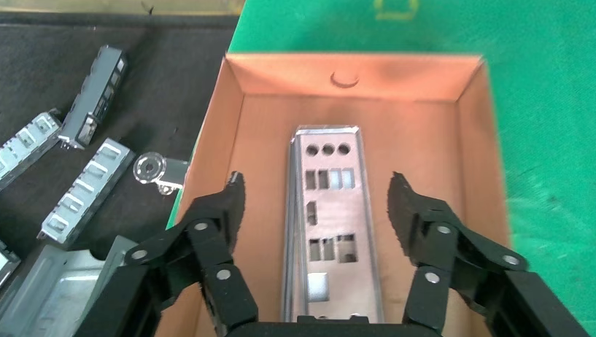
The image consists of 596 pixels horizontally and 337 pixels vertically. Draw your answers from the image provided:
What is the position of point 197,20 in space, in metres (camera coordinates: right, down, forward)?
(-0.134, -0.198, 0.426)

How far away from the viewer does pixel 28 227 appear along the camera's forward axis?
33.8cm

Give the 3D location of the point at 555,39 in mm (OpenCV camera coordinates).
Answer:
(214, -107, 260)

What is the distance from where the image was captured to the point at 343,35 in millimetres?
289

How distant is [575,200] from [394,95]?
145 millimetres

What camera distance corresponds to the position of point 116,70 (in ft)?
1.29

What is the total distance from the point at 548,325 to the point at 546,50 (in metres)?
0.27

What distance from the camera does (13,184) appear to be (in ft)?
1.19

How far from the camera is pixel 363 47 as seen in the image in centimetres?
28.0

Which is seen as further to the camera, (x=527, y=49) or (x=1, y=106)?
(x=1, y=106)

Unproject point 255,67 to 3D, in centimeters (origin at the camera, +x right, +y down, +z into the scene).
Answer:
(-3.3, -7.9, 24.9)

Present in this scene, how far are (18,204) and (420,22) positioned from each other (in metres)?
0.46

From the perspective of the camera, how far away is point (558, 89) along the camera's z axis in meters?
0.24

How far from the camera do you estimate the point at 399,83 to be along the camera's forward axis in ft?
0.80

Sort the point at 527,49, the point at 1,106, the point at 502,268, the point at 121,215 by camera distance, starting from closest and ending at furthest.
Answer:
1. the point at 502,268
2. the point at 527,49
3. the point at 121,215
4. the point at 1,106

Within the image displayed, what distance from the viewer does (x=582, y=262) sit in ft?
0.65

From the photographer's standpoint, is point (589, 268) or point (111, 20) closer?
point (589, 268)

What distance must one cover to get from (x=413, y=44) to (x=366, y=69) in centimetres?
7.2

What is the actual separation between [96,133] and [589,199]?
471 mm

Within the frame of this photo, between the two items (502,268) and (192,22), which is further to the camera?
(192,22)

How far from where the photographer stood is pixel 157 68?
404 millimetres

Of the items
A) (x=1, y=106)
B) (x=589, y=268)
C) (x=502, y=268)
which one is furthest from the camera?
(x=1, y=106)

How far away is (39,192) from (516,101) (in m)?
0.48
